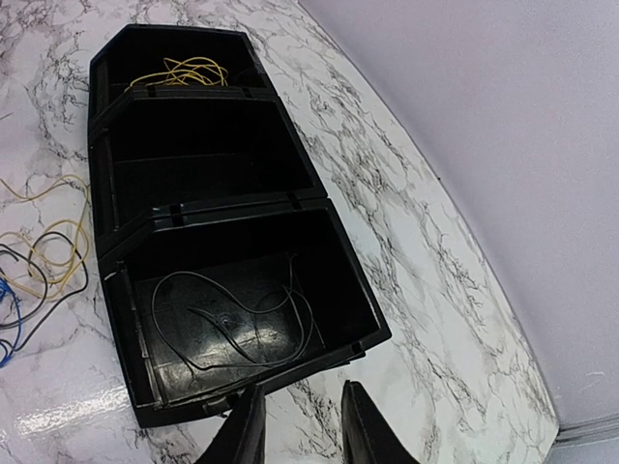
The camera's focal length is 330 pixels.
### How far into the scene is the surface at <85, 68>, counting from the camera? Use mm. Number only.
318

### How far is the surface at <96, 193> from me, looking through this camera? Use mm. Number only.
225

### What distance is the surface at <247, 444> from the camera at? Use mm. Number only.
68

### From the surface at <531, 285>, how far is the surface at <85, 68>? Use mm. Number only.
711

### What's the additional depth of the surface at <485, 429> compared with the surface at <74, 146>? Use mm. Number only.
47

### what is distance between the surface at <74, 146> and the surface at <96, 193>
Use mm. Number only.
94

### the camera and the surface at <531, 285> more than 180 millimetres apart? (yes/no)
yes

